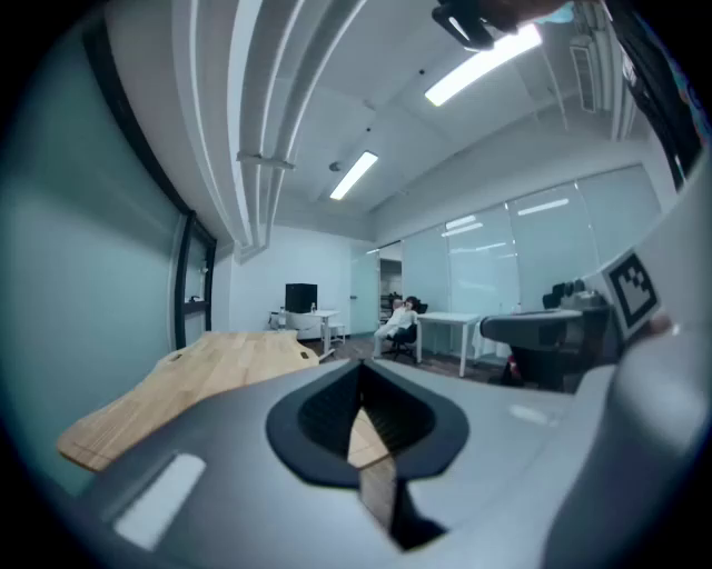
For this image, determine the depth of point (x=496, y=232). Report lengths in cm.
214.8cm.
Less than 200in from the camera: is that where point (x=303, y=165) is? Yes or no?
Yes.
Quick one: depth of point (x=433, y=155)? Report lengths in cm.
253.3cm.
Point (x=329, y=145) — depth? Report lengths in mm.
2287mm.
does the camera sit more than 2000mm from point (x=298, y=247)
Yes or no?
Yes.
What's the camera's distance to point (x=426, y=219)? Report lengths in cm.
335.0cm.
